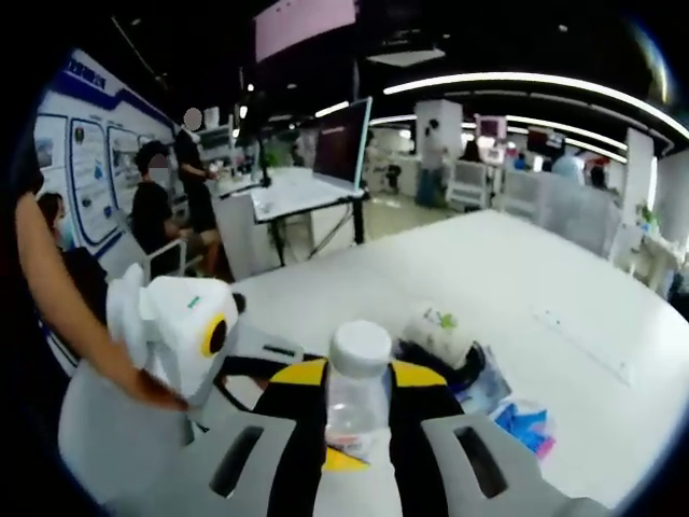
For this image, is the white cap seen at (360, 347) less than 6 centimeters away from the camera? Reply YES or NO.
NO

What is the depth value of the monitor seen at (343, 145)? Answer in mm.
The depth is 560 millimeters.

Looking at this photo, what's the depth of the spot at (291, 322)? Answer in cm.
About 37.0 centimeters.

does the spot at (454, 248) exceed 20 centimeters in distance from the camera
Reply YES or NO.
YES

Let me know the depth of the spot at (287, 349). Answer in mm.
Maybe 170 millimeters.

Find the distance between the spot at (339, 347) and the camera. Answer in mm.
It's 107 millimeters away.

